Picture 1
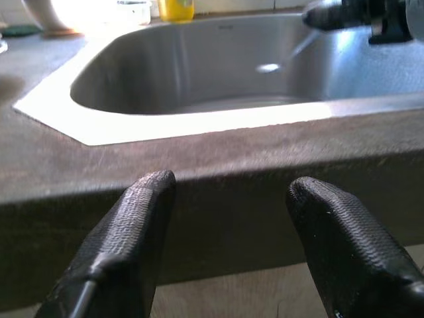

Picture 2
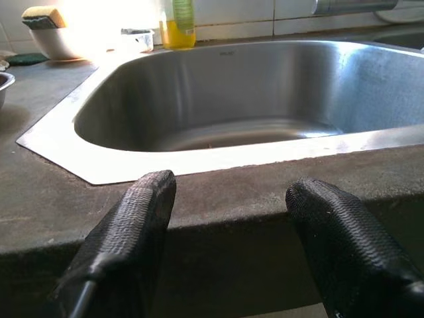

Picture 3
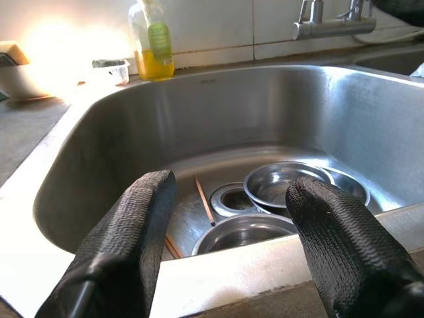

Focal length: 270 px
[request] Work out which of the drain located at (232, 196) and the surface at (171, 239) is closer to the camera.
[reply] the surface at (171, 239)
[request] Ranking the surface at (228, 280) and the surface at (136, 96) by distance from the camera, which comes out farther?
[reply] the surface at (136, 96)
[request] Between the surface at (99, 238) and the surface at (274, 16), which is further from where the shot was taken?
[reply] the surface at (274, 16)
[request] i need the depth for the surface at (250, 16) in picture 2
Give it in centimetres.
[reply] about 59.6 cm
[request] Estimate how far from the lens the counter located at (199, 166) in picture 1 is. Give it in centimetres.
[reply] about 12.0 cm
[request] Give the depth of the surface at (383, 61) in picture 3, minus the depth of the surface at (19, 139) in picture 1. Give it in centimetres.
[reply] 41.1 cm
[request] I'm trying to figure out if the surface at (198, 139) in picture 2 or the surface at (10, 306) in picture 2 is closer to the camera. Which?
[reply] the surface at (10, 306) in picture 2
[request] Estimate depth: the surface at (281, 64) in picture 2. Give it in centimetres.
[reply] about 57.5 cm
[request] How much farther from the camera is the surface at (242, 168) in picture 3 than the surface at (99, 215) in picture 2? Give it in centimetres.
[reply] 45.2 cm
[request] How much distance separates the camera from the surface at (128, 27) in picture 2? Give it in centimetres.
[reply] about 57.4 cm
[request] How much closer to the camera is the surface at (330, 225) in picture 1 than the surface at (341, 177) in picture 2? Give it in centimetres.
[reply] 6.1 cm
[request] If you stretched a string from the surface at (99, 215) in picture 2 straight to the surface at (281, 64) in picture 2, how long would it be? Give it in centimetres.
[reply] about 54.3 cm
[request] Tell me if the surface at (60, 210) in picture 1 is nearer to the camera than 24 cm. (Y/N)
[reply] Y
